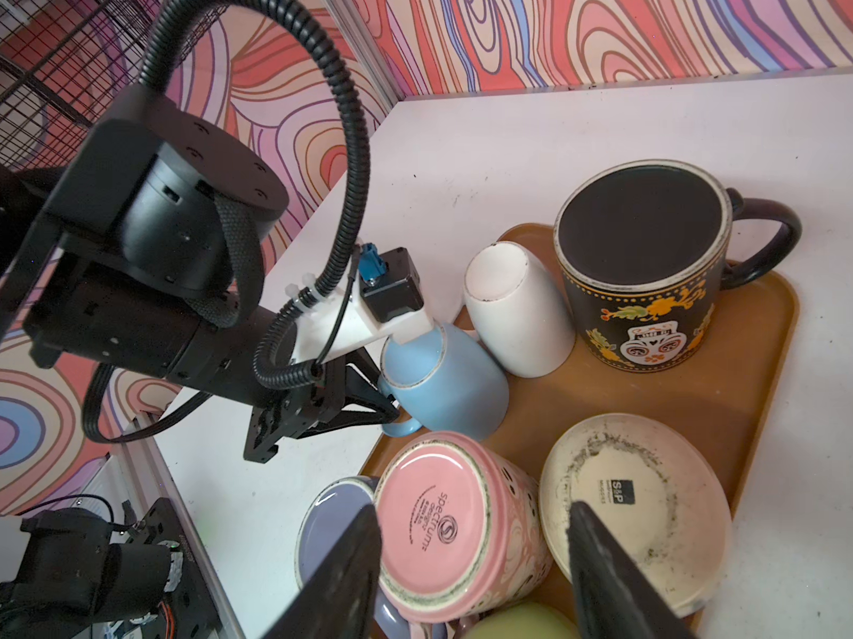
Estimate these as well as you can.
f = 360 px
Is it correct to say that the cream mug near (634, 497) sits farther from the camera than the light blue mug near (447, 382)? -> No
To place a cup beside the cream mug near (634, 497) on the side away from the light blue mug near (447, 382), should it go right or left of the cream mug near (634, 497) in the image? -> Right
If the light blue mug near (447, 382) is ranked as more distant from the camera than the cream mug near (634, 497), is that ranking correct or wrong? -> Correct
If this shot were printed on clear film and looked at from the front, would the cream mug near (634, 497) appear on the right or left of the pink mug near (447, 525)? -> Right
